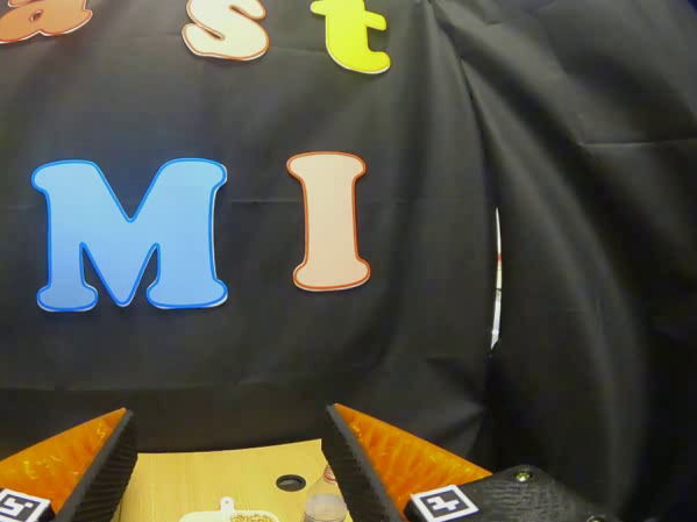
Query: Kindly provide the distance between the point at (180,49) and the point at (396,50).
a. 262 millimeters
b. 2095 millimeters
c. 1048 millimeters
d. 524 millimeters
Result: d
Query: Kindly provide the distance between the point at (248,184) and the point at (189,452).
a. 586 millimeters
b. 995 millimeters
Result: a
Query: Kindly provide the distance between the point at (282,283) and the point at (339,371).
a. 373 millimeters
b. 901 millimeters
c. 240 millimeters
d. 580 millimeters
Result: c
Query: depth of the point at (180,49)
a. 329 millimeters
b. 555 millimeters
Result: b
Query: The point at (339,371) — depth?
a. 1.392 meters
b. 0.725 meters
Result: b
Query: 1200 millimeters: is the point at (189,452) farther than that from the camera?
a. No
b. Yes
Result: a
